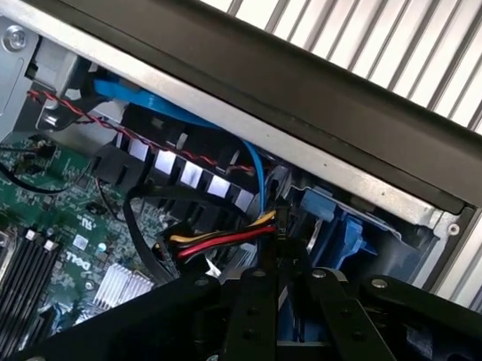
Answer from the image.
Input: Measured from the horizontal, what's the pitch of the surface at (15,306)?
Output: approximately 2°
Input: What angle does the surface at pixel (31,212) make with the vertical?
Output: approximately 90°
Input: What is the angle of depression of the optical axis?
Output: approximately 78°
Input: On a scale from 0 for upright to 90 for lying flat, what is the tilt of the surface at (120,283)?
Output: approximately 89°
